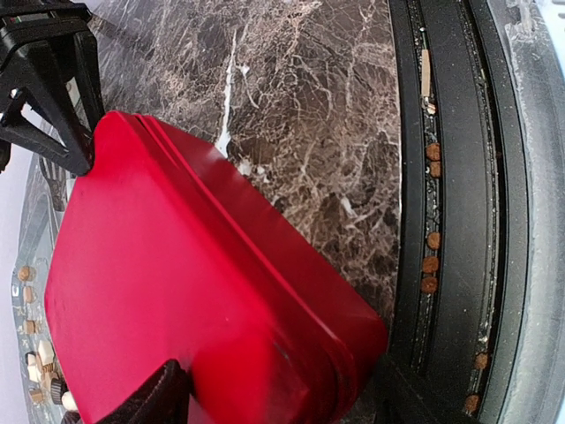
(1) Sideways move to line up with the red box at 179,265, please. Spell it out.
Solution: Three centimetres left
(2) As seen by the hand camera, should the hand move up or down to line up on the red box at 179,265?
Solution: Up
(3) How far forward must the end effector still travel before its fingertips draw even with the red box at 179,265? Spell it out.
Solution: Two centimetres
